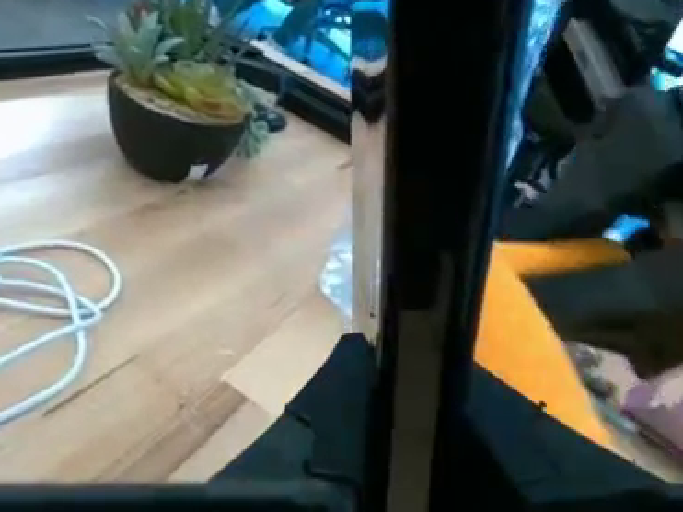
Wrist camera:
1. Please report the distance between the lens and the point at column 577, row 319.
Its depth is about 18 cm.
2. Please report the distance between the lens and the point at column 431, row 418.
Its depth is about 7 cm.
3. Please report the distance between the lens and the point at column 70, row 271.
Its depth is about 34 cm.
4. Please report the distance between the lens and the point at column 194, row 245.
Its depth is about 40 cm.
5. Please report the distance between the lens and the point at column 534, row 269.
Its depth is about 18 cm.
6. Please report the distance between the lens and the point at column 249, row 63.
Its depth is about 60 cm.
